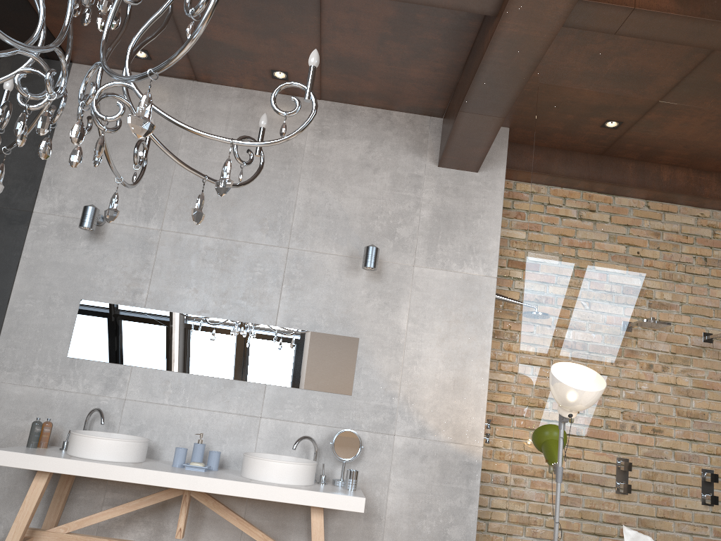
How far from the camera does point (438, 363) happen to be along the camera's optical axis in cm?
413

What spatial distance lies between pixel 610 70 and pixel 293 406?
9.29ft

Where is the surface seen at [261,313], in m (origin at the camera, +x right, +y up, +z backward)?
(-0.66, -0.29, -4.14)

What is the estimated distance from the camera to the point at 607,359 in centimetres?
356

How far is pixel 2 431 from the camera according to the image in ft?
12.7

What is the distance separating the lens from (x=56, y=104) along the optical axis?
4321 millimetres

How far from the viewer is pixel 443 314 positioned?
421cm

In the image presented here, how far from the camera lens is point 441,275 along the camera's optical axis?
4.27 metres

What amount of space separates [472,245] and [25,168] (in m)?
2.99

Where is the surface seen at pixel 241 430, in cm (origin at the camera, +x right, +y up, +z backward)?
(-75, -101, -396)

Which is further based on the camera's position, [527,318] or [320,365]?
[320,365]

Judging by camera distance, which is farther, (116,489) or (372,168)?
(372,168)

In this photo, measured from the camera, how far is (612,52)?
354 cm

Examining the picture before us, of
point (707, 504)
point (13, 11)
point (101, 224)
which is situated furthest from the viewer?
point (101, 224)

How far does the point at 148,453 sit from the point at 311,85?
2.82 m

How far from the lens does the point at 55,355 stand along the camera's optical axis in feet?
13.1

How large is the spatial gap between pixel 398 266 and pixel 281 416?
1258 millimetres

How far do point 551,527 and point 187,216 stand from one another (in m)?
2.95

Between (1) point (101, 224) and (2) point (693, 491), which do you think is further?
(1) point (101, 224)

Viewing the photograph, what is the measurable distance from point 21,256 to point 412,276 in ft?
8.55

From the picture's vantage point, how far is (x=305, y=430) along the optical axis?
3989 millimetres

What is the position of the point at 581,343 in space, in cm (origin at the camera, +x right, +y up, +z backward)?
(127, -42, -357)

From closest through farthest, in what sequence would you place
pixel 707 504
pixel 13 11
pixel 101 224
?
pixel 707 504 < pixel 13 11 < pixel 101 224
